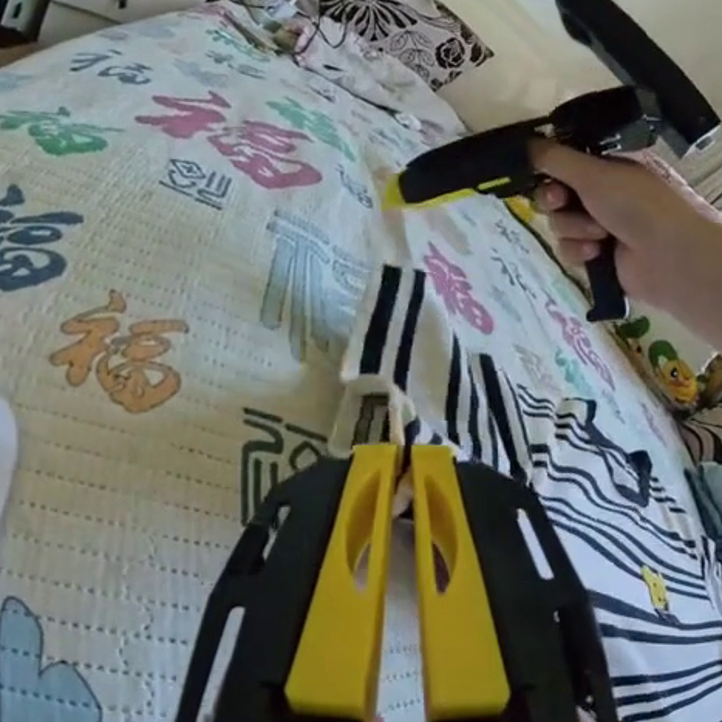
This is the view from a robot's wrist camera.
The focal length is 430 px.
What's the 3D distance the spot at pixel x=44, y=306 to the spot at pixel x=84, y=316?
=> 0.020m
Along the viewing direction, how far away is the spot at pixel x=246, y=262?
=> 0.272m
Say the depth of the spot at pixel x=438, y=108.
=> 1.107m
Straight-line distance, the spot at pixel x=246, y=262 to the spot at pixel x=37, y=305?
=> 0.131m
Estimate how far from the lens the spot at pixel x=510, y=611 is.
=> 0.065m
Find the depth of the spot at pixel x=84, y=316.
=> 0.181m
